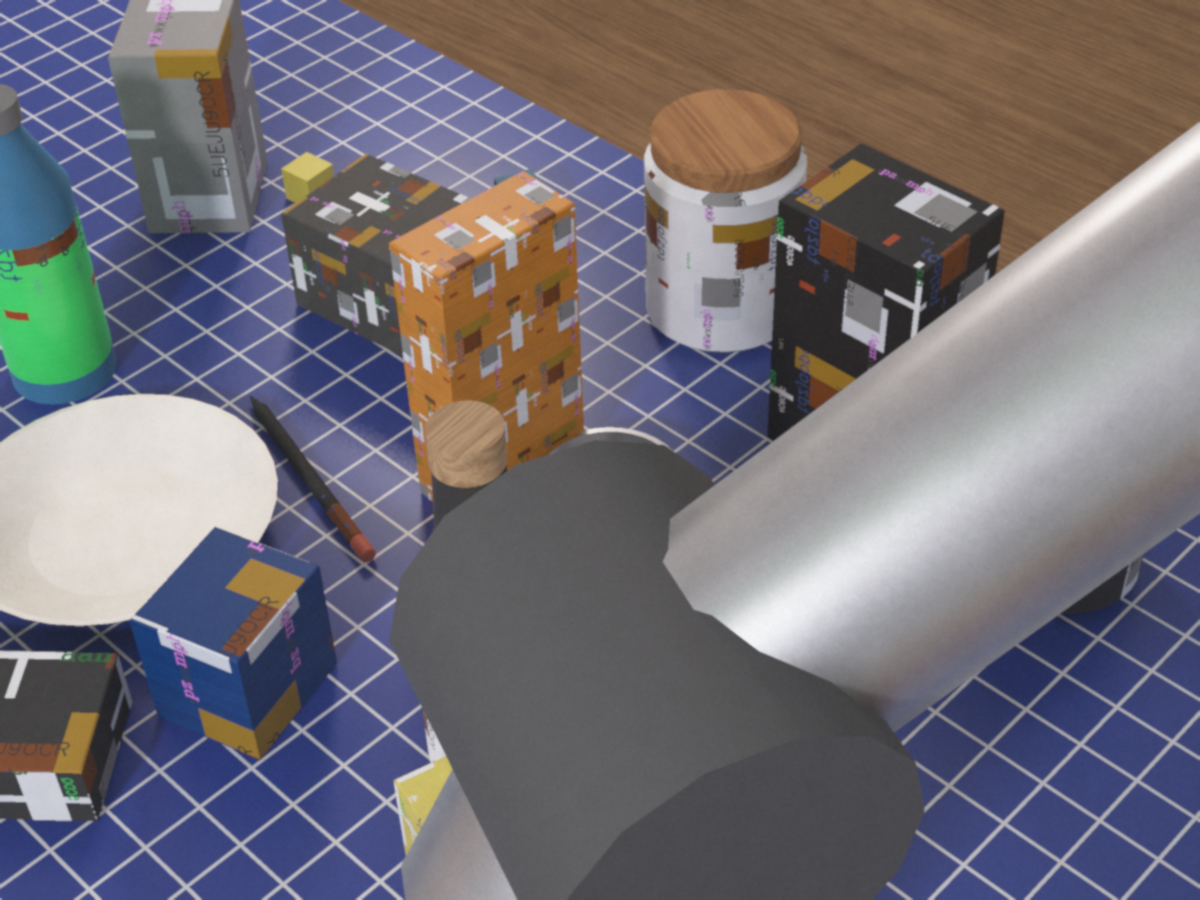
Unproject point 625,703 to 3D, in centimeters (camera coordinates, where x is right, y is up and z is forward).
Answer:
(0.6, -5.8, 43.6)

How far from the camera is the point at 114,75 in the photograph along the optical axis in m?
1.115

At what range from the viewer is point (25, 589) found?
95.9cm

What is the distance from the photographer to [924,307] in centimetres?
90.6

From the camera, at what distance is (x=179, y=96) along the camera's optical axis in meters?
1.124

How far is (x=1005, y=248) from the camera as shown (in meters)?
2.292

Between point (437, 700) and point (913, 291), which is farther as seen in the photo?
point (913, 291)

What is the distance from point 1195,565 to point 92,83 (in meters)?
0.810

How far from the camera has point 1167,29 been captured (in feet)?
8.680

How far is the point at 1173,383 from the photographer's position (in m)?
0.433

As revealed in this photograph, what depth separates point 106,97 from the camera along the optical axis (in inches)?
51.57

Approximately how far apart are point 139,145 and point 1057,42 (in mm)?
1778

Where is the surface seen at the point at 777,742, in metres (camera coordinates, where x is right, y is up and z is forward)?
(0.040, -0.065, 0.424)

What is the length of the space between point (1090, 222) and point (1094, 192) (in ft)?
6.553

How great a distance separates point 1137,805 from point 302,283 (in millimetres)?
556

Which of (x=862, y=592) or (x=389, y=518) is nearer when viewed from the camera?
(x=862, y=592)

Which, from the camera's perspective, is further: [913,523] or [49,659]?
[49,659]
